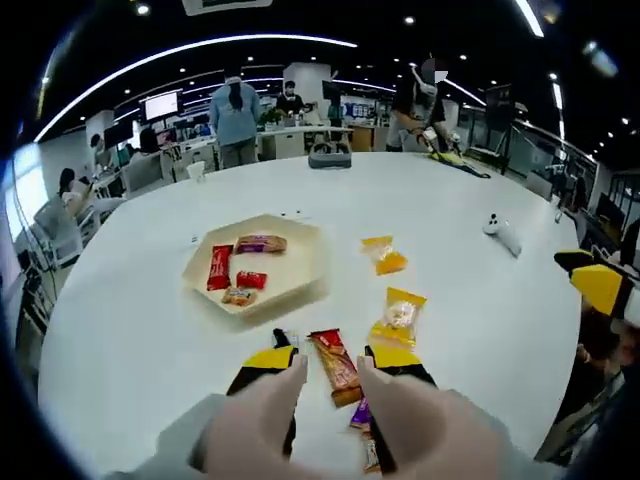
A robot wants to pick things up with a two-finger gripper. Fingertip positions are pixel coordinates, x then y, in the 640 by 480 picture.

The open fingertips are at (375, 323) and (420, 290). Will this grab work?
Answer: No

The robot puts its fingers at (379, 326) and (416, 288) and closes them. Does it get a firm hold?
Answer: No

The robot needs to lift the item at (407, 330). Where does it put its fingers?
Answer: [[373, 289], [428, 323]]

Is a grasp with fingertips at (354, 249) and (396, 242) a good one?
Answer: Yes

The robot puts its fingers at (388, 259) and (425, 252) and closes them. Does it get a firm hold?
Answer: No

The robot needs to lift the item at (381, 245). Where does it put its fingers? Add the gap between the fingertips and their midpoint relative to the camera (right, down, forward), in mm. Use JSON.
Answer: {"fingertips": [[358, 245], [407, 267]], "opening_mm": 90, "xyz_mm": [88, 14, 327]}

